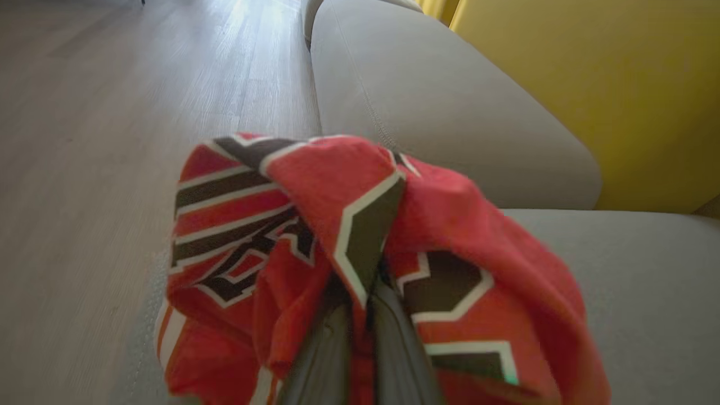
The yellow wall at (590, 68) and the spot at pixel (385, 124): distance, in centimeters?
They're about 56.9 cm apart.
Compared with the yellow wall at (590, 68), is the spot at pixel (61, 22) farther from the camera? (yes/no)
yes
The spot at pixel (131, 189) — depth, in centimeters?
70.2 cm or so.
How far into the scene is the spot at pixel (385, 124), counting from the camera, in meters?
Depth: 0.517 m.
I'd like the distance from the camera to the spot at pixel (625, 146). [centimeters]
The spot at pixel (625, 146) sits about 57.9 cm away.
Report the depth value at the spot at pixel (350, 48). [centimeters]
74.9 cm from the camera.
